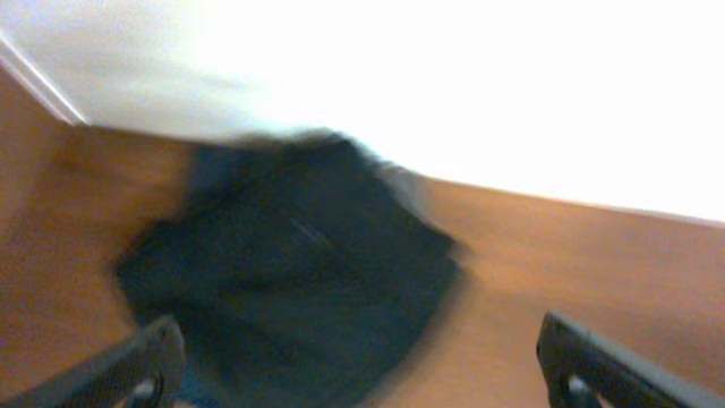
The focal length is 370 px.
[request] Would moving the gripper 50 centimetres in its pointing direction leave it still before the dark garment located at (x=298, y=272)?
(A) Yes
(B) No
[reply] (B) No
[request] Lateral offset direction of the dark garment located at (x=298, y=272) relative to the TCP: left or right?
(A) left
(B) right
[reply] (A) left
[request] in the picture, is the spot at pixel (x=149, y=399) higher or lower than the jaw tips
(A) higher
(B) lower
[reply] (B) lower
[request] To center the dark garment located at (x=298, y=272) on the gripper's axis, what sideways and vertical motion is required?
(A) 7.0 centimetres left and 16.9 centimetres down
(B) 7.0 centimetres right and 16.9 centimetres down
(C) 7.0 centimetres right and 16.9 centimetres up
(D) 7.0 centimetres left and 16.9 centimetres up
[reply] (A) 7.0 centimetres left and 16.9 centimetres down
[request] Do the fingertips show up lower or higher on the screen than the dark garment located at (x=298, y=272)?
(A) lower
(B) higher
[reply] (A) lower
